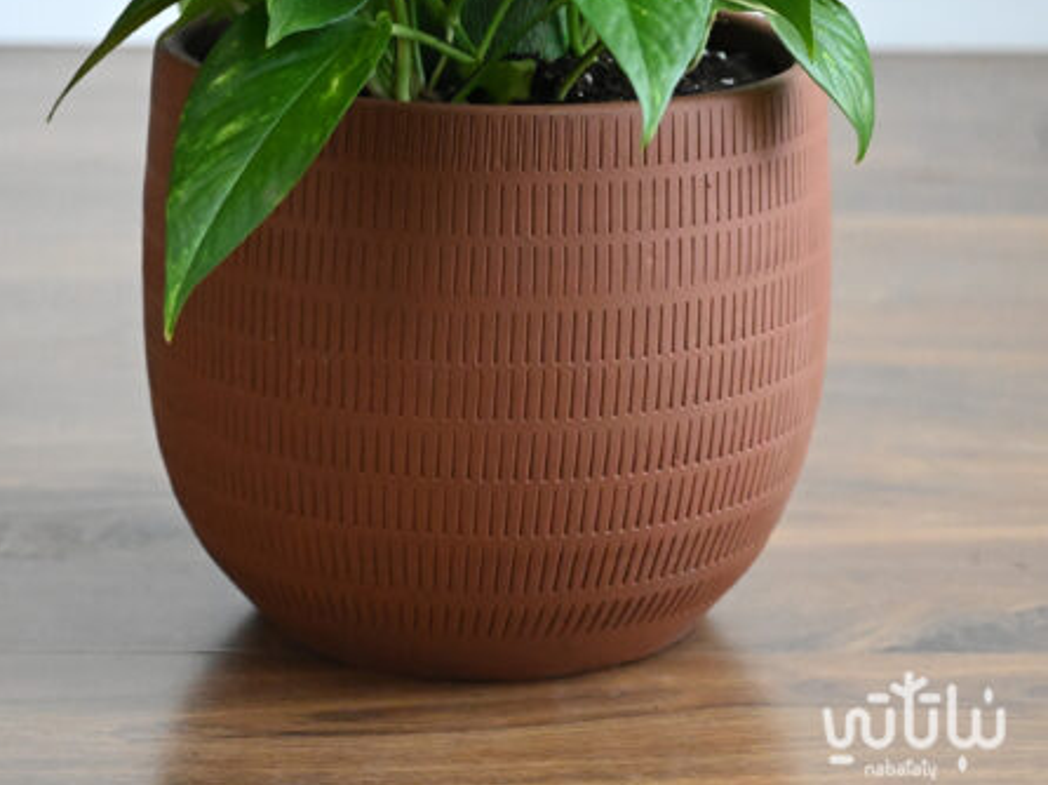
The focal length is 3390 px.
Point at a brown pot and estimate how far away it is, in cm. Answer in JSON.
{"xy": [504, 374], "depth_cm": 116.9}
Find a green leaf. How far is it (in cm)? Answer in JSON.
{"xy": [254, 137], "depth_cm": 110.1}
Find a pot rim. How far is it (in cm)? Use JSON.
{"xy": [536, 109], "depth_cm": 116.1}
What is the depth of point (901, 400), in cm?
155.9
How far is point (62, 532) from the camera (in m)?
1.39
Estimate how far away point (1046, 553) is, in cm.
138.5
